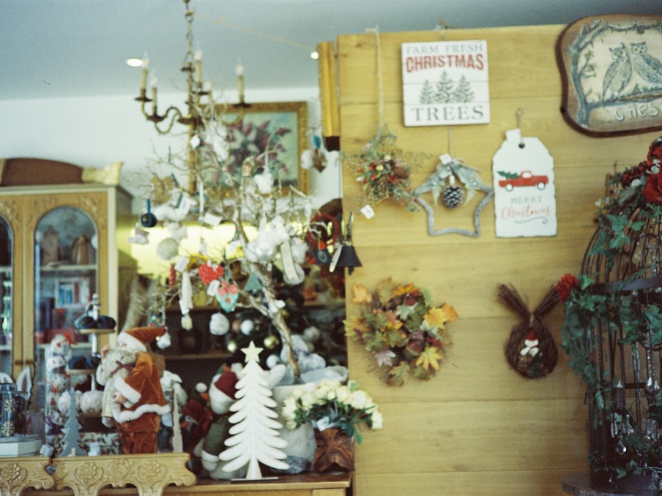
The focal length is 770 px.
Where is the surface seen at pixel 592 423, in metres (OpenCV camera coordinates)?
(0.97, 0.65, 2.84)

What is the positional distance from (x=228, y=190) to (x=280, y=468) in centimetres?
180

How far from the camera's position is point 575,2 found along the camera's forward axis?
3.89 metres

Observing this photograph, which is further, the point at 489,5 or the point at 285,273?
the point at 489,5

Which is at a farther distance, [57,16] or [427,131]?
[57,16]

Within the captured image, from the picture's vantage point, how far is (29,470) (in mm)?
2721

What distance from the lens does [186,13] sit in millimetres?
3716

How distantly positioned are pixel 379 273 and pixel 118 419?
1.13 m

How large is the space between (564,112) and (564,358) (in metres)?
0.98

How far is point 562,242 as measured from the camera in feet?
10.0

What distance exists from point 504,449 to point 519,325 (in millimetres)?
483

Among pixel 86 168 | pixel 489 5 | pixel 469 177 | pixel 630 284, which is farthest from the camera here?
pixel 86 168

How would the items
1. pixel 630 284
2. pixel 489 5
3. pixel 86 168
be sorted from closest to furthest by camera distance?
pixel 630 284
pixel 489 5
pixel 86 168

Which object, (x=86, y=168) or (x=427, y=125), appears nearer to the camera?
(x=427, y=125)

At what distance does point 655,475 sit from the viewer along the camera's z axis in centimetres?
250

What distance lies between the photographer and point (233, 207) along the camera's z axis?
136 inches

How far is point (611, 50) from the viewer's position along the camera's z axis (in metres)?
3.08

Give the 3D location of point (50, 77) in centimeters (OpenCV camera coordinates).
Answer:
(-182, -110, 497)

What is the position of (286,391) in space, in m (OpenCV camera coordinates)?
(-0.17, 0.56, 2.98)

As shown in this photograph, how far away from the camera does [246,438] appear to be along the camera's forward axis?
2829 mm

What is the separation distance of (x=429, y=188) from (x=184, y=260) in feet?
3.55

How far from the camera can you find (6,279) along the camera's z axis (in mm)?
5082

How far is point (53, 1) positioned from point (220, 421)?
2278 millimetres
